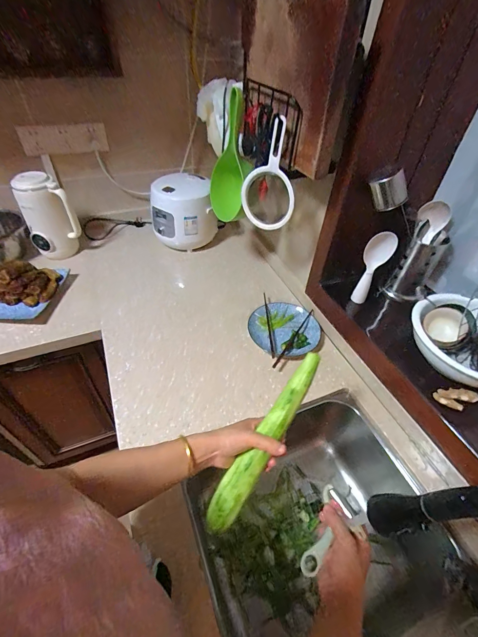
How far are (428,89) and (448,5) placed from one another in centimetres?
11.0

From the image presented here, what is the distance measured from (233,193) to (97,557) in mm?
920

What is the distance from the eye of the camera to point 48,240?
3.117ft

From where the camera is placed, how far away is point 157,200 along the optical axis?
970 mm

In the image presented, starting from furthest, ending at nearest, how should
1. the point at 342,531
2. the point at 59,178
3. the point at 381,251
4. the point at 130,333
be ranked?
1. the point at 59,178
2. the point at 130,333
3. the point at 381,251
4. the point at 342,531

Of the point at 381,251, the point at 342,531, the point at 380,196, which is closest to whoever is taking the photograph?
the point at 342,531

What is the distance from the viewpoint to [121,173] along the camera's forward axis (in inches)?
41.93

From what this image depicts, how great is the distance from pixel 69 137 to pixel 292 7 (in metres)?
0.719

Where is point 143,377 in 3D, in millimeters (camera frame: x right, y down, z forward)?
(-230, 141, 733)

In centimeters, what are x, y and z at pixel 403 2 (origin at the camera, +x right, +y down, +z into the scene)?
(25.6, -49.2, 47.7)

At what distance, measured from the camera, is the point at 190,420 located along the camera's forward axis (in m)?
0.670

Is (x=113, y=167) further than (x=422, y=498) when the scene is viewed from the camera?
Yes

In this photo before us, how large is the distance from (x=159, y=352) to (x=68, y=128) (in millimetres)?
732

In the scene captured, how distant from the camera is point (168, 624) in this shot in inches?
10.46

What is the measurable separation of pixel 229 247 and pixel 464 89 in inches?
29.05

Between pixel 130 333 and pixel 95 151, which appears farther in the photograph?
pixel 95 151

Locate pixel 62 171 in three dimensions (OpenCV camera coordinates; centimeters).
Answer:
(-57.6, -47.9, 100.0)

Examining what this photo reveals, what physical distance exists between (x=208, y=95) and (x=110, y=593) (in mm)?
1026

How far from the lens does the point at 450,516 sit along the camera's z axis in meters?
0.319

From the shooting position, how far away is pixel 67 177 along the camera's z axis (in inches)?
40.00

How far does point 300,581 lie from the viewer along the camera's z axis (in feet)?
2.071

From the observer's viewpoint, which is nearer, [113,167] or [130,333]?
[130,333]

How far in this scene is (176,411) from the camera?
0.680m
